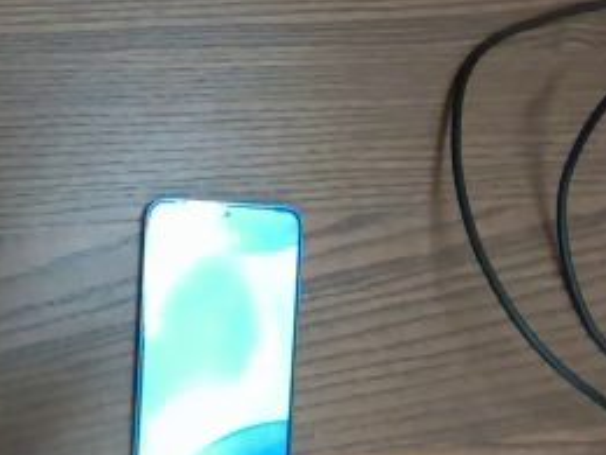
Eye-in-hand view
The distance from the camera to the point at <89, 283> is 0.339 m.
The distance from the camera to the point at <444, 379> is 0.402 m.
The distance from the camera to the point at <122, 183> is 0.348 m.
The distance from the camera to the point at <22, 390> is 0.324 m.
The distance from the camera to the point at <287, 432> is 0.361 m.
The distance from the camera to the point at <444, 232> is 0.407 m.
